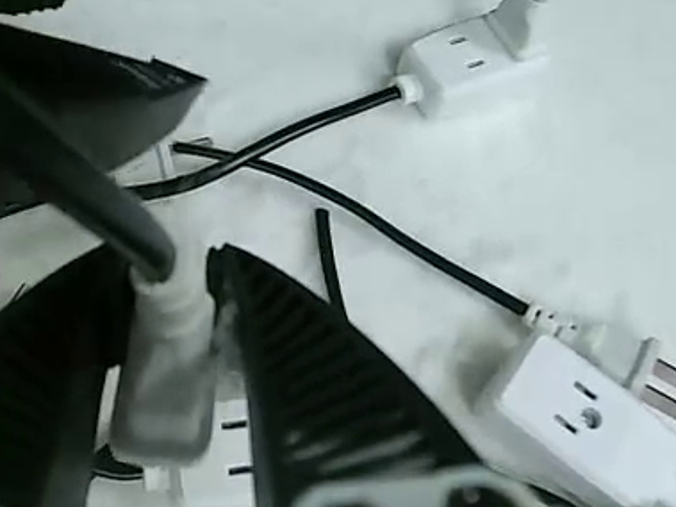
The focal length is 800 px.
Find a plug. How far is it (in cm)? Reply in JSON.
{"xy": [580, 431], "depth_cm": 21.9}
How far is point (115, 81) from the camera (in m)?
0.126
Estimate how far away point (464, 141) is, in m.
0.286
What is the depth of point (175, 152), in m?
0.275
